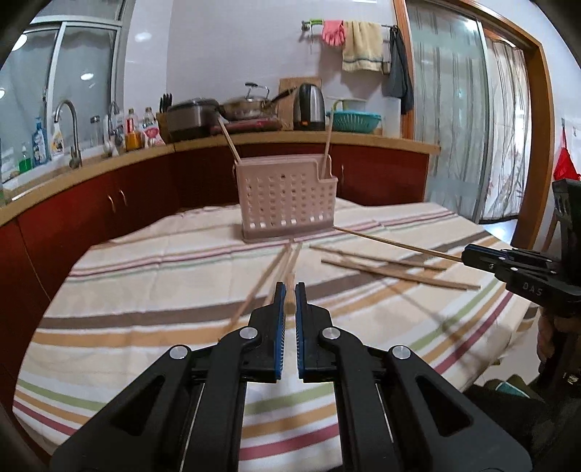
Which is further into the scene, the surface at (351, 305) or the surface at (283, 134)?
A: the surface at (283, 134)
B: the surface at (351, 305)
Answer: A
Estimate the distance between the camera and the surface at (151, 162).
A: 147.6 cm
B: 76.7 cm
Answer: B
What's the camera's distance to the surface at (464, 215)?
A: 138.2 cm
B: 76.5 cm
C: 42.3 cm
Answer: A
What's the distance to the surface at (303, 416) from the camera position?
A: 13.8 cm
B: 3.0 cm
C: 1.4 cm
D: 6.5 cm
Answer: A
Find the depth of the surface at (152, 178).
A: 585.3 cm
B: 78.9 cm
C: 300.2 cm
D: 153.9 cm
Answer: B
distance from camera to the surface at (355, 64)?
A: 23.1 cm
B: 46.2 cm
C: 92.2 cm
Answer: C
